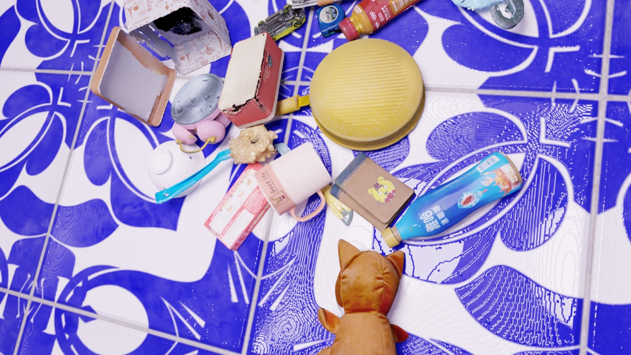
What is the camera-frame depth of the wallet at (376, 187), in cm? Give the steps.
Opposite edges: (343, 170), (399, 212)
Physical size across the view ≈ 11.6 cm
Size in pixels = √((399 − 343)² + (212 − 170)²) = 70 px
Focal length ≈ 450 px
Distance = focal length × physical size ÷ size in pixels = 450 × 11.6 ÷ 70 = 74.6 cm
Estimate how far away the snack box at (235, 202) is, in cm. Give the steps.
Opposite edges: (263, 166), (212, 233)
Physical size across the view ≈ 15.1 cm
Size in pixels = √((263 − 212)² + (233 − 166)²) = 84 px
Distance = focal length × physical size ÷ size in pixels = 450 × 15.1 ÷ 84 = 80.9 cm
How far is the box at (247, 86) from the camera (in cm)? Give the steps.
Opposite edges: (259, 34), (244, 127)
Physical size across the view ≈ 17.0 cm
Size in pixels = √((259 − 244)² + (127 − 34)²) = 94 px
Distance = focal length × physical size ÷ size in pixels = 450 × 17.0 ÷ 94 = 81.4 cm
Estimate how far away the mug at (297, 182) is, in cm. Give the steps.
Opposite edges: (264, 196), (322, 160)
Physical size across the view ≈ 11.2 cm
Size in pixels = √((322 − 264)² + (196 − 160)²) = 68 px
Distance = focal length × physical size ÷ size in pixels = 450 × 11.2 ÷ 68 = 74.1 cm
